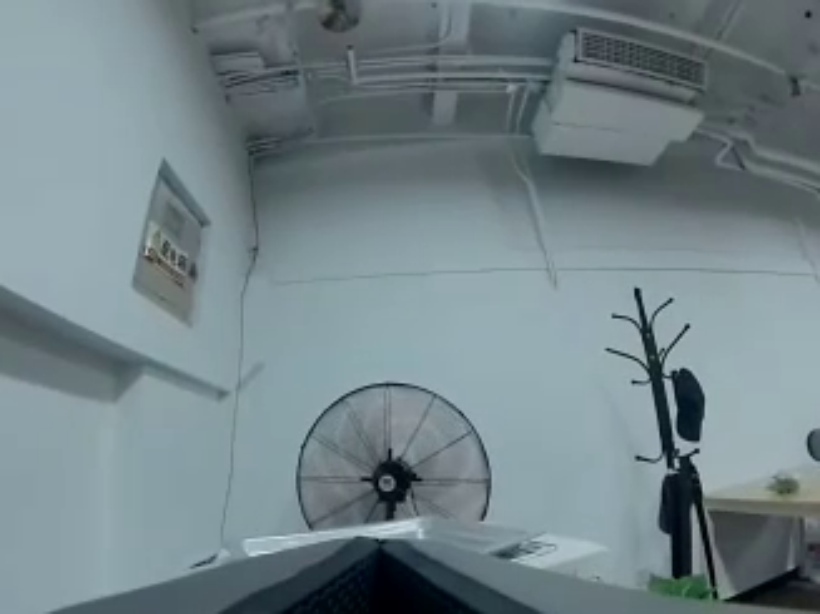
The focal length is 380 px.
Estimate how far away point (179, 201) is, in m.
1.515
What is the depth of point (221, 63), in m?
1.712
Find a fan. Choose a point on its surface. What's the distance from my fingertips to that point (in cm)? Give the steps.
Where the fingertips would meet: at (407, 521), depth: about 11.0 cm
Fan: at (392, 452), depth: about 152.0 cm
Ahead = object depth - fingertip depth = 152.0 - 11.0 = 141.0 cm
Right of the fingertips: about 3.8 cm
Down from the fingertips: about 37.9 cm
Total distance = sqrt(ahead^2 + right^2 + down^2) = sqrt(141.0^2 + 3.8^2 + 37.9^2) = 146.1 cm
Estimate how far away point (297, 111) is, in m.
2.116
